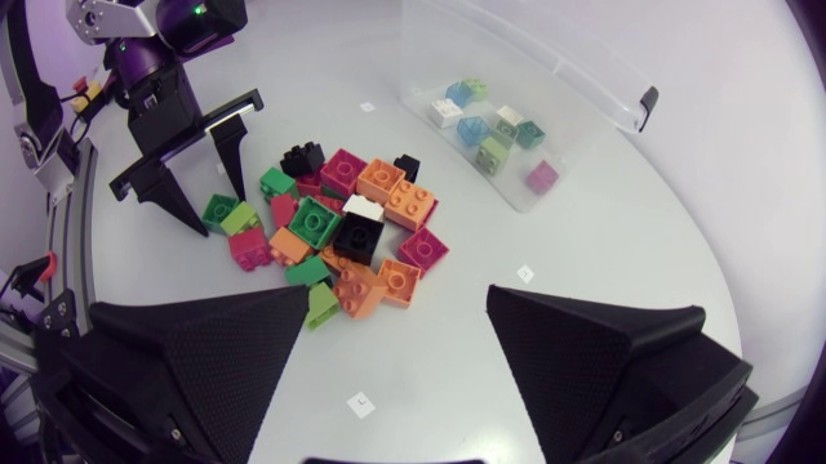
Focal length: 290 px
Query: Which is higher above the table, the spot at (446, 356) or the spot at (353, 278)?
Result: The spot at (353, 278).
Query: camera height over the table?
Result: 9.5 inches.
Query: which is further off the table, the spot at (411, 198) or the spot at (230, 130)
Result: The spot at (230, 130).
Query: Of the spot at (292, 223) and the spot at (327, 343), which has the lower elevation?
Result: The spot at (327, 343).
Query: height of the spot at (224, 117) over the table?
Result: 3.4 inches.
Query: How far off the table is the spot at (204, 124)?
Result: 3.5 inches.
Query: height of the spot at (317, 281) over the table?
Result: 1.1 inches.
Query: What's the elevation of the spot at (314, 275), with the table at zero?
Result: 1.2 inches.
